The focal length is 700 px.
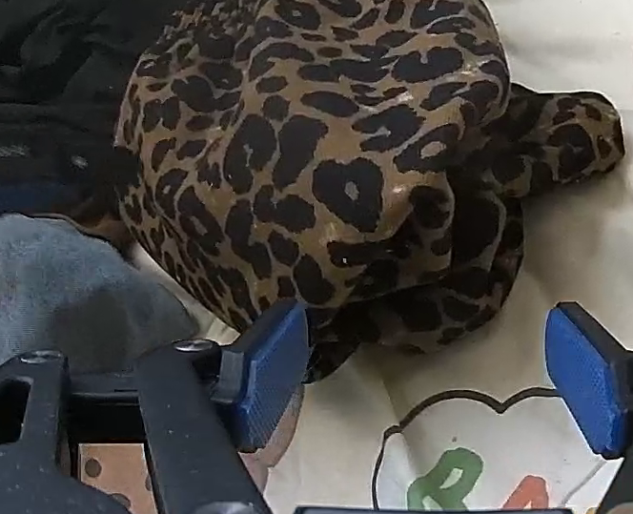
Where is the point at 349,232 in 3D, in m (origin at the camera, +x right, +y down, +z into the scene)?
(0.011, -0.008, 0.241)

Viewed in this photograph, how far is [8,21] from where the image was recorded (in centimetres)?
48.7

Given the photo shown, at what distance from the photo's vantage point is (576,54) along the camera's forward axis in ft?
1.228

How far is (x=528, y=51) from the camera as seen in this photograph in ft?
1.289

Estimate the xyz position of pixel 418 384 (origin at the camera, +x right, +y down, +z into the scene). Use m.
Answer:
(0.046, 0.059, 0.322)

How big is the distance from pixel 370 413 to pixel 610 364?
245 mm

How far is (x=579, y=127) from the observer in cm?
31.0

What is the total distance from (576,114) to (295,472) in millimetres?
216

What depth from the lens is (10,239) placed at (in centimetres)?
40.1

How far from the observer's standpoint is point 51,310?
384mm

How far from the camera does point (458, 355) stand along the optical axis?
0.320m

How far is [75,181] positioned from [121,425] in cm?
24.0

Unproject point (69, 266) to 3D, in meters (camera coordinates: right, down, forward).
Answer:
(-0.144, 0.009, 0.397)

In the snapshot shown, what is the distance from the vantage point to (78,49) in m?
0.467

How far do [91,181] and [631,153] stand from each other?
0.261m

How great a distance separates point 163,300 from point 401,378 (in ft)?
0.504

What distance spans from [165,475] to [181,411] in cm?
1.3

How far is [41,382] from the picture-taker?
0.084 meters
